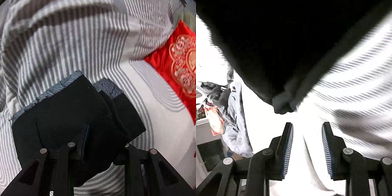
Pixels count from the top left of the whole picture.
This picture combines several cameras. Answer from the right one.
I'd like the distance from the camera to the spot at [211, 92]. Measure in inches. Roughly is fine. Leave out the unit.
36
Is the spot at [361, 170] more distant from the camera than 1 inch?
yes
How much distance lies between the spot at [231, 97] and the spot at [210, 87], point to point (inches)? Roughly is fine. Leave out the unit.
10
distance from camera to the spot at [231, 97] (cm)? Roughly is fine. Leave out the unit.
85
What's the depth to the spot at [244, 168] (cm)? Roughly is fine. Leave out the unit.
7
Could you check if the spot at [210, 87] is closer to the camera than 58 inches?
yes
